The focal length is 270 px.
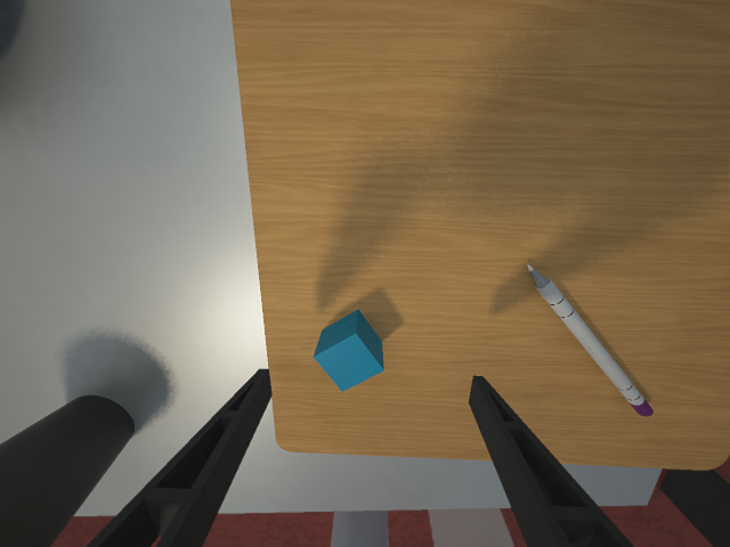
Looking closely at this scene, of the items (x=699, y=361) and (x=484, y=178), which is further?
(x=699, y=361)

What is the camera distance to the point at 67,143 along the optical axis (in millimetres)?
143

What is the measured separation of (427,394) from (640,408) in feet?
0.451

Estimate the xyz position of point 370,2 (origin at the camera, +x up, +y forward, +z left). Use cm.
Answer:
(11.8, 11.9, -0.2)

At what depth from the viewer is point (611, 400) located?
188mm

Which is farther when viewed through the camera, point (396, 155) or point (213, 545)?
point (213, 545)

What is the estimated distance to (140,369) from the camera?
0.625 feet

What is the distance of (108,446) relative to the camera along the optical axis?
0.185m

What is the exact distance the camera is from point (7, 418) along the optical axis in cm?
20.9

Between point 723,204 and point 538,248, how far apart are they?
9.4 cm

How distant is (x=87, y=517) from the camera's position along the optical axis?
1679 millimetres

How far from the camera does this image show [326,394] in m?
0.191

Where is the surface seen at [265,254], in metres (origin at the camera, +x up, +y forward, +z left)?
(0.011, 0.158, 0.058)

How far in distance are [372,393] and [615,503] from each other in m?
0.229

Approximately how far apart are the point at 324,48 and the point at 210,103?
0.062 meters

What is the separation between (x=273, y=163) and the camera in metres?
0.142

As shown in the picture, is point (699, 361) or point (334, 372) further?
point (699, 361)
